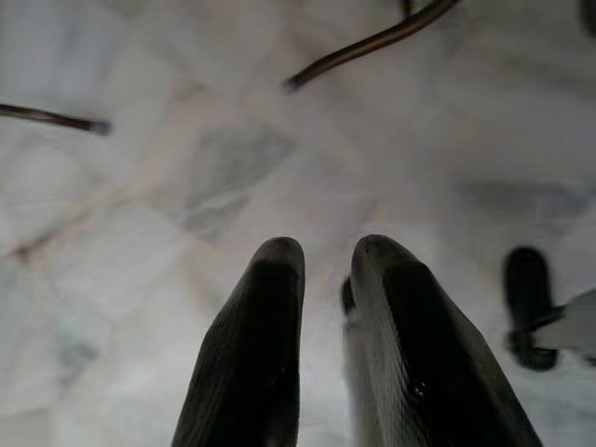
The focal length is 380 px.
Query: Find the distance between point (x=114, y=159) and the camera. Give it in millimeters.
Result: Its depth is about 782 millimeters.
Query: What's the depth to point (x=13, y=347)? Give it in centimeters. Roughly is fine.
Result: It's roughly 79 centimeters from the lens.
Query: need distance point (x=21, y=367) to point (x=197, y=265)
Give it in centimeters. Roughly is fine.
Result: Roughly 45 centimeters.
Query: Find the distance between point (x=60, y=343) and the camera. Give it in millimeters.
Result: Close to 773 millimeters.
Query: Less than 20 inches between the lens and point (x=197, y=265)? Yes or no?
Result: no
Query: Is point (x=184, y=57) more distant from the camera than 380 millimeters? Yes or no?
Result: yes
